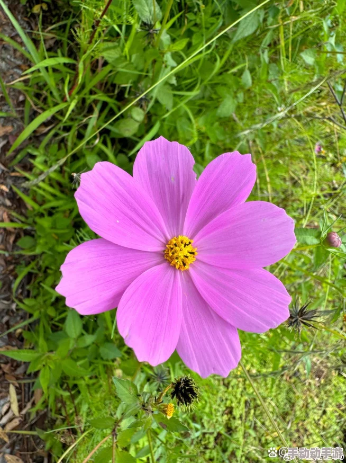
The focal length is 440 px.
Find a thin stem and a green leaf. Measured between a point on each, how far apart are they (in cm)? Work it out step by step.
Thin stem: pixel (263, 404), depth: about 17.9 cm
Green leaf: pixel (36, 125), depth: about 21.3 cm
Offset in the image plane: about 16.0 cm
Depth offset = 21.3 - 17.9 = 3.4 cm
Distance = sqrt(offset in the image plane^2 + depth offset^2) = sqrt(16.0^2 + 3.4^2) = 16.4 cm
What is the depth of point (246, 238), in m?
0.15
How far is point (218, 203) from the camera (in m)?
0.15
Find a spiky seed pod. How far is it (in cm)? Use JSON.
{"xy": [301, 317], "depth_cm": 16.3}
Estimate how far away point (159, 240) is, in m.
0.15
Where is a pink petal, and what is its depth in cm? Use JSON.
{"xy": [101, 274], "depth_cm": 13.9}
